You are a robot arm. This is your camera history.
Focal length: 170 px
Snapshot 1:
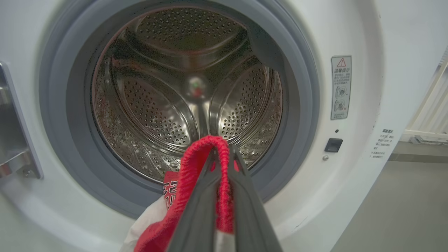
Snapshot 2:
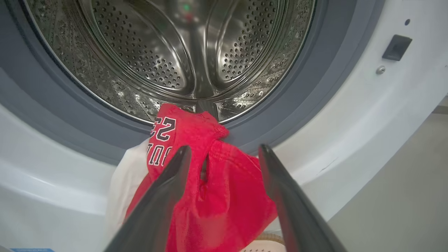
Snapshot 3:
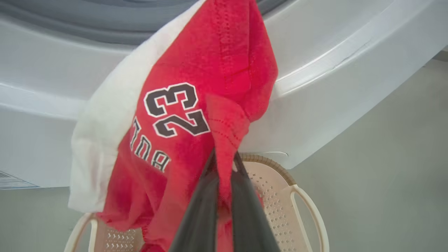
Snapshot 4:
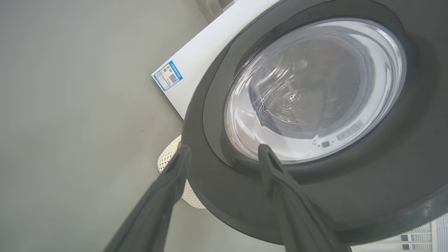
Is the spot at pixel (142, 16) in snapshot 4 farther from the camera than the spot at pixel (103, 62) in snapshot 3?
yep
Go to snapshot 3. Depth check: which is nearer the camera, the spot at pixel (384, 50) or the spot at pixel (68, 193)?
spot at pixel (384, 50)
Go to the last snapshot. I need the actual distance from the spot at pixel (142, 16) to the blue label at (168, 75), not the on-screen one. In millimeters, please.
263
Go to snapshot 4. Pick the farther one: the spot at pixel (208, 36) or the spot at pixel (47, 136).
spot at pixel (208, 36)
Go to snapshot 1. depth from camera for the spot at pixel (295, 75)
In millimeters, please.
208
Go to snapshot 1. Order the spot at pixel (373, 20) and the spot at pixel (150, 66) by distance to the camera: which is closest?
spot at pixel (373, 20)
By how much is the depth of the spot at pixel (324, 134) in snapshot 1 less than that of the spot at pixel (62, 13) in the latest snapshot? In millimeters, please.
165
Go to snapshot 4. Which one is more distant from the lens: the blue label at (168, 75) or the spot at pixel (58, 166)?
blue label at (168, 75)
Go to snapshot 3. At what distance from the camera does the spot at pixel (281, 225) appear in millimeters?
316
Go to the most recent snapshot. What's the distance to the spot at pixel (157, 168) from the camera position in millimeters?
575
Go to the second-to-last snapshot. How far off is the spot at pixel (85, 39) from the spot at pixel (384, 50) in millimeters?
294
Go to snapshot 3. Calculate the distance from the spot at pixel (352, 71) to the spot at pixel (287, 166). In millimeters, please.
277
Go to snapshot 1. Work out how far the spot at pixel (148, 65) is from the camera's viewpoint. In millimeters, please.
481
